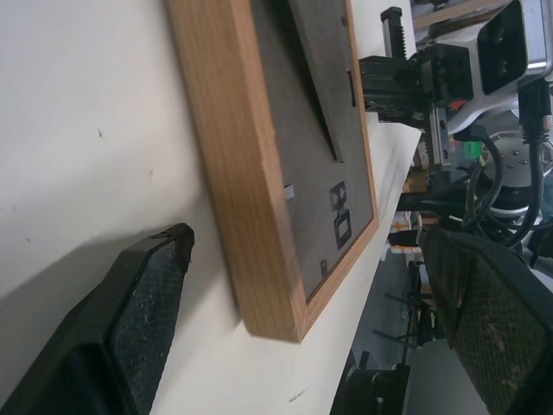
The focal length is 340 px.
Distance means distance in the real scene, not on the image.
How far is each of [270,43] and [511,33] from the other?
0.16 meters

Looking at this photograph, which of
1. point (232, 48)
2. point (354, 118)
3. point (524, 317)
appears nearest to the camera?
point (524, 317)

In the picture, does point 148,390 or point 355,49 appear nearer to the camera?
point 148,390

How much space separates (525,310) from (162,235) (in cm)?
7.7

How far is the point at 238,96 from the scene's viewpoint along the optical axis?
0.09 m

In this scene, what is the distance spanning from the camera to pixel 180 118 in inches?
3.91

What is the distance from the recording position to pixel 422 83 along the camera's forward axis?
225 mm

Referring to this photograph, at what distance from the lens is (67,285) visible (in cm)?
7.5

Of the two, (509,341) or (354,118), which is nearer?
(509,341)

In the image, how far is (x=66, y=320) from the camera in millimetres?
60

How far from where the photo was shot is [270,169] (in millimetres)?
96

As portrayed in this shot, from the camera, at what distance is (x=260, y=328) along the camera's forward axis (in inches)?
4.41

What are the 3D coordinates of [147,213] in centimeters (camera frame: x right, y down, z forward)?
(-3.4, 0.1, 9.1)

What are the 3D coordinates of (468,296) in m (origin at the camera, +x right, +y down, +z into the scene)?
(0.043, 0.019, 0.075)

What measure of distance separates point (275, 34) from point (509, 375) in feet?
0.34

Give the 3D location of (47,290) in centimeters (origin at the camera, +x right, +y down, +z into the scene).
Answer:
(-4.9, 1.7, 7.1)

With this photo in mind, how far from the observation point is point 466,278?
76 millimetres

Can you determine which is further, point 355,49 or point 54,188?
point 355,49

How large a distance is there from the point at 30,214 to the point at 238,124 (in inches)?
2.08

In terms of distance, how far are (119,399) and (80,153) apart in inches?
2.06

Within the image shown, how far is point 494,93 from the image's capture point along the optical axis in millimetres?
204

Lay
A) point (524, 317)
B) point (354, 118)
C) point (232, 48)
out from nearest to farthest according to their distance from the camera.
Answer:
point (524, 317) < point (232, 48) < point (354, 118)

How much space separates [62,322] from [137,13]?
0.08 meters
